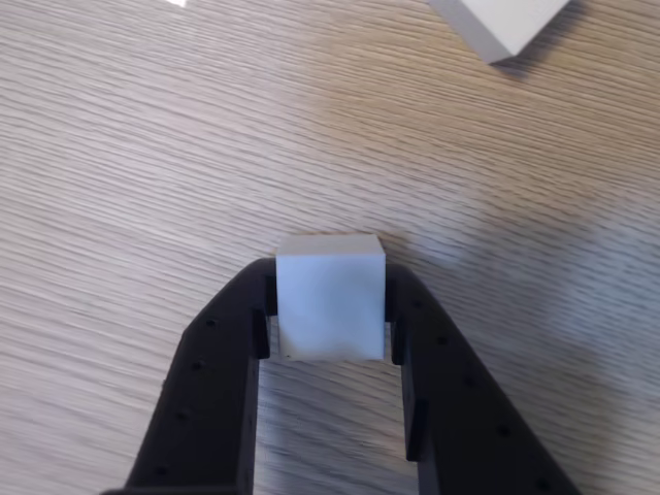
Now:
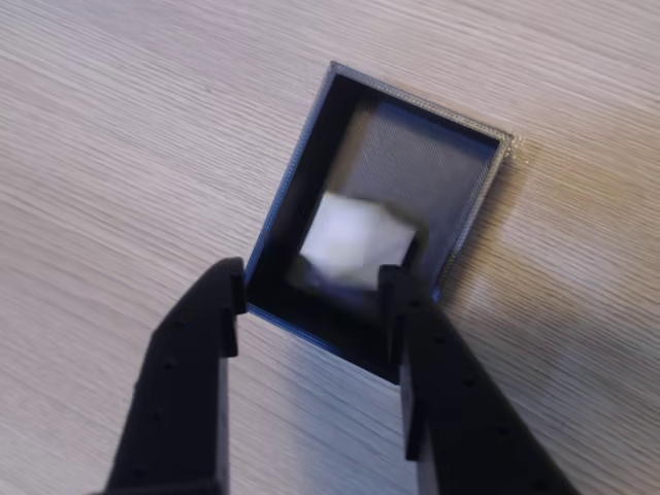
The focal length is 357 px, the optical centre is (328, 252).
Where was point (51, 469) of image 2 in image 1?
out of view
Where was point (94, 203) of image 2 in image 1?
out of view
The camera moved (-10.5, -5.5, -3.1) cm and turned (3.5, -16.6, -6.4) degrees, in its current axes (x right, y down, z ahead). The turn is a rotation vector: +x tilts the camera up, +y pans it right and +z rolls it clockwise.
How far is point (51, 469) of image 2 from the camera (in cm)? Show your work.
Same point in image 1: out of view, so can't triangulate
Depth by eye ≈ 18.2 cm
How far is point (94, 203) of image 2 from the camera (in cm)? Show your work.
Same point in image 1: out of view, so can't triangulate
Depth by eye ≈ 17.8 cm
